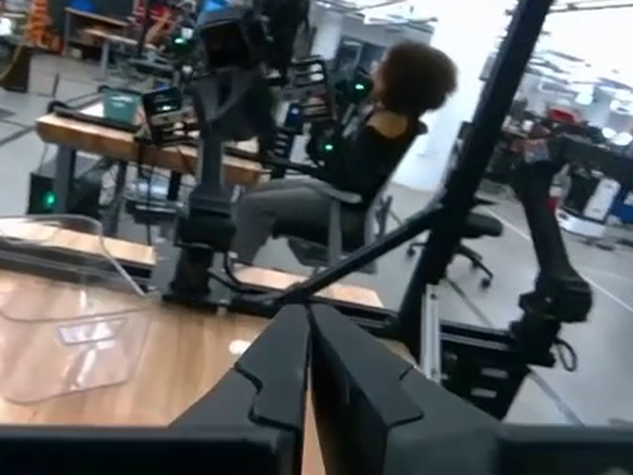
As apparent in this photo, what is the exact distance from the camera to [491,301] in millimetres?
3356

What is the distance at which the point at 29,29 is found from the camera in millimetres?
4528

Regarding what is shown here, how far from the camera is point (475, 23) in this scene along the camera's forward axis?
4.897 m

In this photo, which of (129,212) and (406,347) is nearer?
(406,347)

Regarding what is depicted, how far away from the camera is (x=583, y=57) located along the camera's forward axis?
4.595m

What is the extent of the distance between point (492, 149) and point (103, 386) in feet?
1.958

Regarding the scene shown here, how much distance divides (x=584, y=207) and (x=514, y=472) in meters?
6.073

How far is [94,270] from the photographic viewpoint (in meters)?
0.724

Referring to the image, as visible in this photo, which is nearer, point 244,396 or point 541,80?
point 244,396

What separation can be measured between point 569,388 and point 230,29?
2.767 meters

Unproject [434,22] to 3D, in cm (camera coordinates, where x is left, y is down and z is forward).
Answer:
(-110.9, -205.3, 485.7)

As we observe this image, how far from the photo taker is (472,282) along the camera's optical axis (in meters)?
3.576

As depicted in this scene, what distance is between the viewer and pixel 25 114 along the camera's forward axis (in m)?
4.449

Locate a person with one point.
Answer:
(367, 124)

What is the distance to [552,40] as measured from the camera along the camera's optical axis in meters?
4.565

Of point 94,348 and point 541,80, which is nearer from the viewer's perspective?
point 94,348

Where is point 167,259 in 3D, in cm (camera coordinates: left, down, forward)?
(24.4, 3.6, 79.1)

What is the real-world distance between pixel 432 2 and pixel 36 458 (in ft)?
17.690
